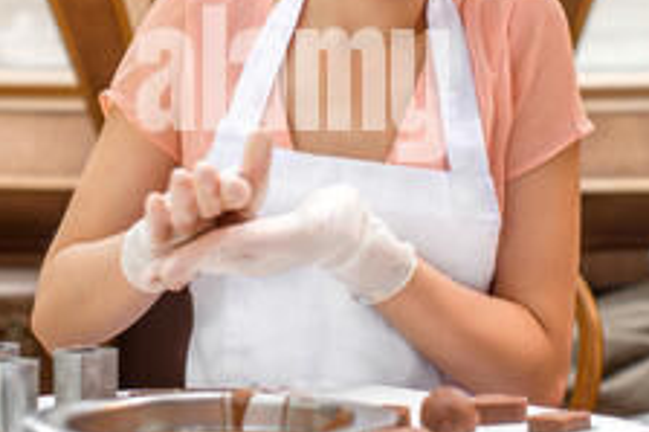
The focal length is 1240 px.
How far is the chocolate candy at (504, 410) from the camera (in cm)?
105.6
